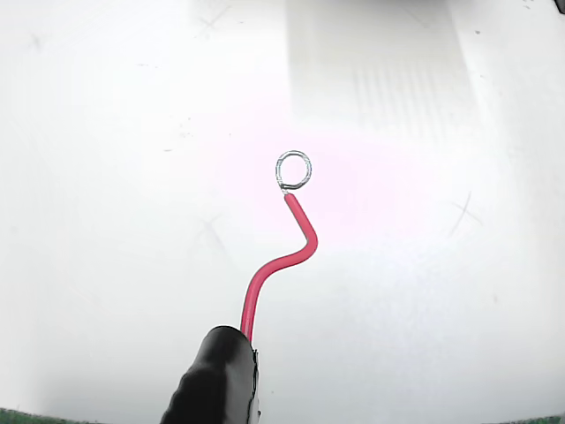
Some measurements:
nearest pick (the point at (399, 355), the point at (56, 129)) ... point at (399, 355)
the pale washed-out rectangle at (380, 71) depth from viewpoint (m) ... 0.293
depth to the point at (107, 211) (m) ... 0.264
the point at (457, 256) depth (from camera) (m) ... 0.250
